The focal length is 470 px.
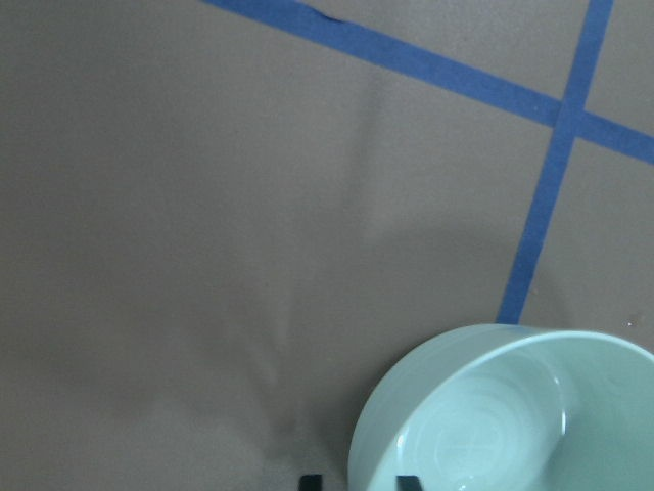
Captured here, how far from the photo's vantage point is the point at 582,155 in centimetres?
17.6

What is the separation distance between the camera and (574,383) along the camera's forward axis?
17.6 cm

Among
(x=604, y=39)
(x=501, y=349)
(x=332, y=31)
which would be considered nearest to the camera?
(x=501, y=349)

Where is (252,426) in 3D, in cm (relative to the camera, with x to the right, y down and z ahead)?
(-2.5, 6.1, 16.3)

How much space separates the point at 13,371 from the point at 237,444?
7.4 centimetres

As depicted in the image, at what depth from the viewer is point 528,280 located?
178 mm

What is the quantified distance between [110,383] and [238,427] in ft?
0.145

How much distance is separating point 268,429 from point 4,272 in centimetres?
9.7

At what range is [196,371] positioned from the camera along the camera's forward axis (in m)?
0.156

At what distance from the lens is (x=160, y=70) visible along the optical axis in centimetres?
14.2

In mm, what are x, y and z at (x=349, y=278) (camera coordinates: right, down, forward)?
(8, 11, 163)

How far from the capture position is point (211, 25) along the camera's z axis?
5.62 inches

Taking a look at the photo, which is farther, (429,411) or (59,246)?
(429,411)

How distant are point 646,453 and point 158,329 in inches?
6.64

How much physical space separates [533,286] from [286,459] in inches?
4.36

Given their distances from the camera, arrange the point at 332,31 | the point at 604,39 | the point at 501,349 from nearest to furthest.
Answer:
the point at 501,349 < the point at 332,31 < the point at 604,39

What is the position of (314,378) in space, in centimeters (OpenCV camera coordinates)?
(-0.4, 4.6, 16.6)

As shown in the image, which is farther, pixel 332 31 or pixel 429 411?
pixel 429 411

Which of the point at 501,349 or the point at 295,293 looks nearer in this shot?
the point at 501,349

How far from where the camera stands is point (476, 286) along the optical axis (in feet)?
0.572

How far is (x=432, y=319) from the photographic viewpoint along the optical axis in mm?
172

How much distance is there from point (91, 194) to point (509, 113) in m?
0.141

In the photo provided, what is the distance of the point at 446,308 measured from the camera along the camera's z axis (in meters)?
0.173
